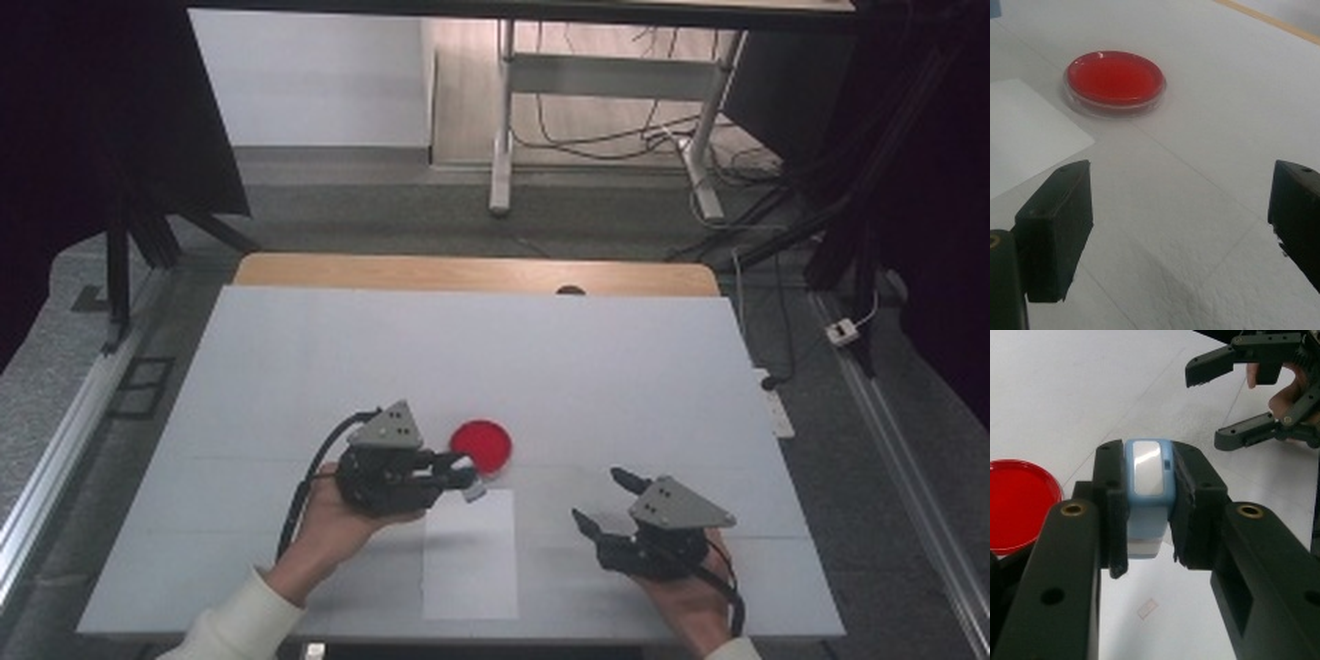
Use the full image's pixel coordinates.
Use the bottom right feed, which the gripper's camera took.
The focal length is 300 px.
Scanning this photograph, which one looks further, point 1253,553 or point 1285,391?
point 1285,391

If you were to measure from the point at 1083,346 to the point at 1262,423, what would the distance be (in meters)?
0.25

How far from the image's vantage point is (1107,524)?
0.09 metres

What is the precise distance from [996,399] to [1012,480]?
0.11 m

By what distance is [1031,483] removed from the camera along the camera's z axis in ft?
0.68

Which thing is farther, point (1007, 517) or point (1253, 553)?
point (1007, 517)

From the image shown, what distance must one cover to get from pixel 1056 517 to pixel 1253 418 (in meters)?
0.18

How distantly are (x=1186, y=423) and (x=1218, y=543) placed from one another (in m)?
0.24

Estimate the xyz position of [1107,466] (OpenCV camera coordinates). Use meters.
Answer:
(-0.016, -0.009, 0.097)

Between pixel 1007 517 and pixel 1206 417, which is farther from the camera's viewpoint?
pixel 1206 417

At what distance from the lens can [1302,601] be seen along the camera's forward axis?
0.05 m

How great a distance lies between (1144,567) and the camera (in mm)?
209

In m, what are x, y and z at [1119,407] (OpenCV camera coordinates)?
(-0.036, -0.089, 0.303)

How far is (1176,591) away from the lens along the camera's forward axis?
205 mm

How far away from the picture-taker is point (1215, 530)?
90 millimetres

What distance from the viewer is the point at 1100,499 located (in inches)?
3.38

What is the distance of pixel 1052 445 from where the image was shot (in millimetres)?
251

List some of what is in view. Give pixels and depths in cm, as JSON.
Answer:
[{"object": "small light-blue block", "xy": [1148, 491], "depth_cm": 10.0}]
